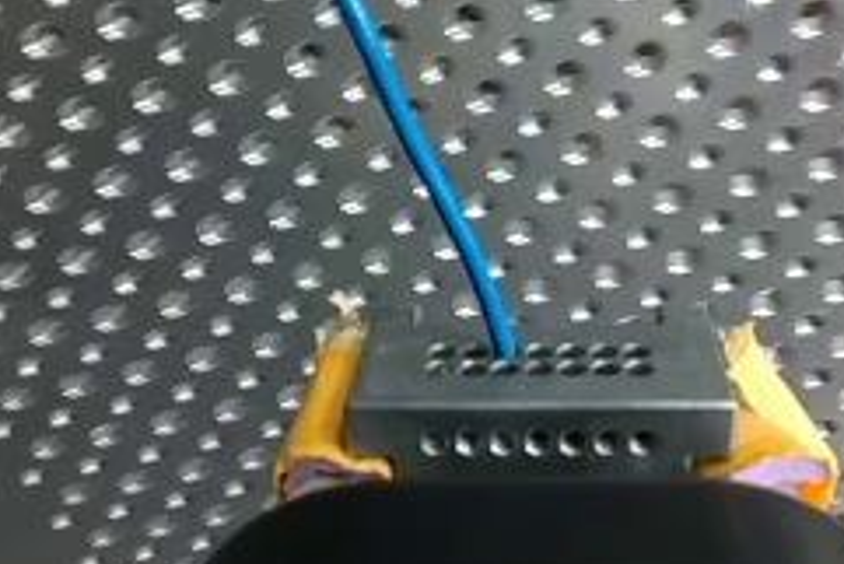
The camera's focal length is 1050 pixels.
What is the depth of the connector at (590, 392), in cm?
11.2
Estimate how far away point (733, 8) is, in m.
0.25
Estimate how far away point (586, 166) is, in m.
0.27
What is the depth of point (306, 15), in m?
0.25
